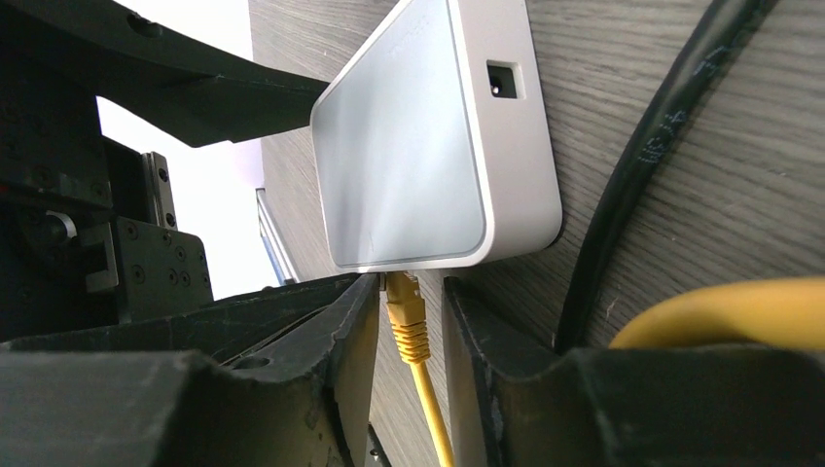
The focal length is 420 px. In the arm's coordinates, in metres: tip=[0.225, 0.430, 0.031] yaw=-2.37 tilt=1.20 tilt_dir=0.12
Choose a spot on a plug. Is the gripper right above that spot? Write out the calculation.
Plug: at (405, 313)
Where the gripper would land: (406, 282)
Offset right in the image ≈ 0.009 m
Offset up in the image ≈ -0.008 m
Image right, in the arm's axes = (cos(yaw), sin(yaw)) = (cos(-2.37), sin(-2.37)) = (-0.717, -0.697)
Image up, in the arm's axes = (-sin(yaw), cos(yaw)) = (0.697, -0.717)
Move = offset right × image right + offset up × image up = 0.009 × (-0.717, -0.697) + (-0.008) × (0.697, -0.717) = (-0.012, -0.001) m
Target = tip + move = (0.225, 0.430) + (-0.012, -0.001) = (0.213, 0.429) m
Length of the move = √((-0.012)² + (-0.001)²) = 0.012 m
Lined up (within 0.02 m)? 0.012 < 0.02, so yes
